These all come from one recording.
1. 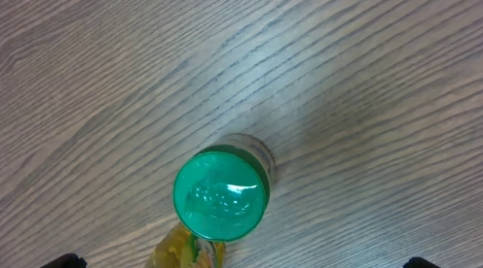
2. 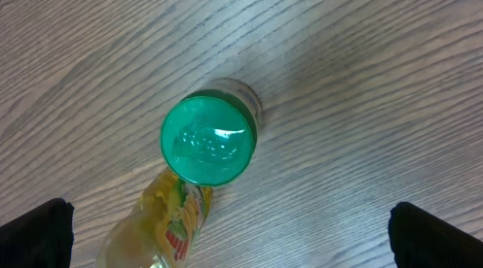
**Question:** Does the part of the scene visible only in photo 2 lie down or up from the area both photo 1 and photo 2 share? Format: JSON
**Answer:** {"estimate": "down"}

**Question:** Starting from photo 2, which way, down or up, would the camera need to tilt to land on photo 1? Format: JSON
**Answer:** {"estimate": "up"}

